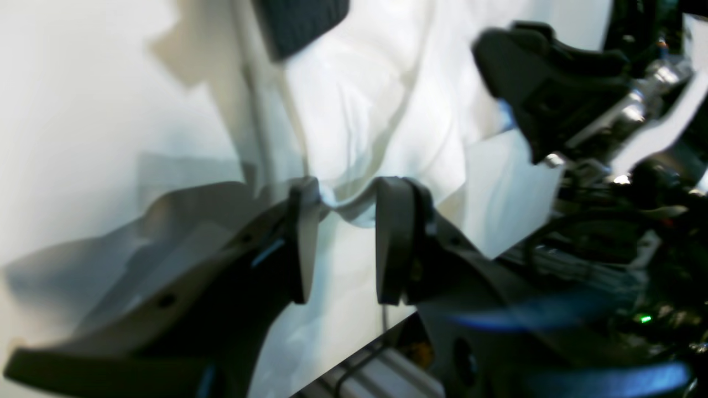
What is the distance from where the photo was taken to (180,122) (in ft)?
0.408

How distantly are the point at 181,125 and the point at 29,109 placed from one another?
4.4cm

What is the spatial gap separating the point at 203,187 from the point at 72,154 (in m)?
0.043

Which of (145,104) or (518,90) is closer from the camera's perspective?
(145,104)

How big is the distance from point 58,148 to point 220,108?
0.055 meters

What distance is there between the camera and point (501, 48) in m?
0.193

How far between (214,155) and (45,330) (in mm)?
93

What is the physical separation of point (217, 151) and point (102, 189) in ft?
0.142

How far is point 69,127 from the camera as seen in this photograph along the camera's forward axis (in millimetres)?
102

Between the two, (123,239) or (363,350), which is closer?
(123,239)

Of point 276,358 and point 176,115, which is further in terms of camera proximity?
point 276,358

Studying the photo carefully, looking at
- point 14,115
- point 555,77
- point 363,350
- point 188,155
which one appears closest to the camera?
point 14,115

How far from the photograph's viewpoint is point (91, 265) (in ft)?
0.385

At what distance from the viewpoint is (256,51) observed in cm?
12.9

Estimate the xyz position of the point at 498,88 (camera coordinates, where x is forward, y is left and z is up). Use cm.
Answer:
(20.5, -9.4, 7.8)

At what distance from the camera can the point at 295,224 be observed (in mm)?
88

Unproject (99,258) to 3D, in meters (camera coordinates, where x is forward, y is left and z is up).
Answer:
(0.119, 0.104, -0.022)

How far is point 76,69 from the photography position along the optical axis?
0.099 m

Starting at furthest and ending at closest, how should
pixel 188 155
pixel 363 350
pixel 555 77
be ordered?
pixel 363 350, pixel 555 77, pixel 188 155

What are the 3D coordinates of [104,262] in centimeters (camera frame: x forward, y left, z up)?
(12.0, 10.3, -2.4)

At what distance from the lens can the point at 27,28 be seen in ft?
0.290

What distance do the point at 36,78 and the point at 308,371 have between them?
21.9 centimetres

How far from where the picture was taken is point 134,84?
0.111 metres
